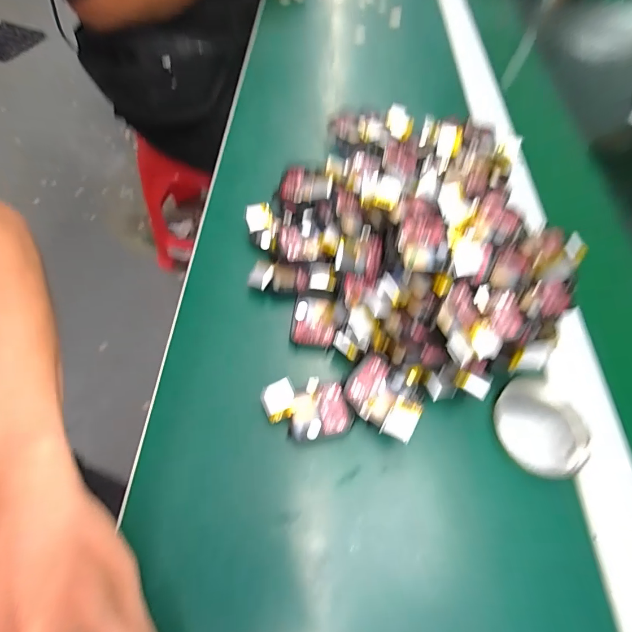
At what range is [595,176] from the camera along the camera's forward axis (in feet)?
4.974

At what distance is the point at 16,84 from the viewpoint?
5.201ft

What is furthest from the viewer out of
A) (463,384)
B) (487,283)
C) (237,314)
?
(237,314)

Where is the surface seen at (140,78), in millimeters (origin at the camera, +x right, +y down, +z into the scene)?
(-302, -409, 661)

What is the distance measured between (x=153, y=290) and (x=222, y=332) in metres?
0.922

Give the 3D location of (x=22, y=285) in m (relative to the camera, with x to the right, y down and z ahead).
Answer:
(-0.213, -0.022, 0.275)

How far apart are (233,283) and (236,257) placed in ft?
0.087

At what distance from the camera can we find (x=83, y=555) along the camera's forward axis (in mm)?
179

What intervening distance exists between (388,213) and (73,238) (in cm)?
128.3

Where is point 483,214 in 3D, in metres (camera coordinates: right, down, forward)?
(0.130, -0.078, 0.296)

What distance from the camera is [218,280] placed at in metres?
0.328

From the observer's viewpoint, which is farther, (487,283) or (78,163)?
(78,163)

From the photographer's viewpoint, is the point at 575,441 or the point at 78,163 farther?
the point at 78,163

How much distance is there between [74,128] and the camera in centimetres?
148.7

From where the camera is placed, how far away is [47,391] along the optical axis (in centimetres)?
23.2

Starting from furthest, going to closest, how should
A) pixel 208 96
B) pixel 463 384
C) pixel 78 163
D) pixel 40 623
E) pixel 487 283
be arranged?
1. pixel 78 163
2. pixel 208 96
3. pixel 487 283
4. pixel 463 384
5. pixel 40 623

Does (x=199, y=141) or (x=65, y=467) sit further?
(x=199, y=141)

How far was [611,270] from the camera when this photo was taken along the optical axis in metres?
1.396

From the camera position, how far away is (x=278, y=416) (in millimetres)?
259

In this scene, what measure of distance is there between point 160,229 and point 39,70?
43.85 inches

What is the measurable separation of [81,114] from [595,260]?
6.816ft

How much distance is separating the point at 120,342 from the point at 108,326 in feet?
0.194

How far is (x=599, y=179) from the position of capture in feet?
4.929
